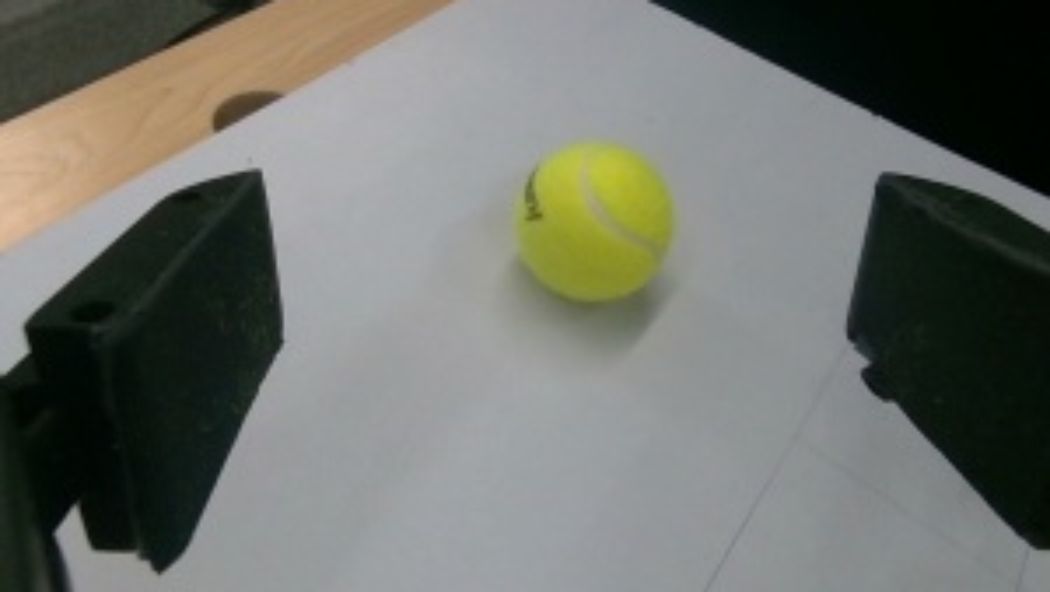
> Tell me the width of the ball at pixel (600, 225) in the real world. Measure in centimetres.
approx. 6.2 centimeters
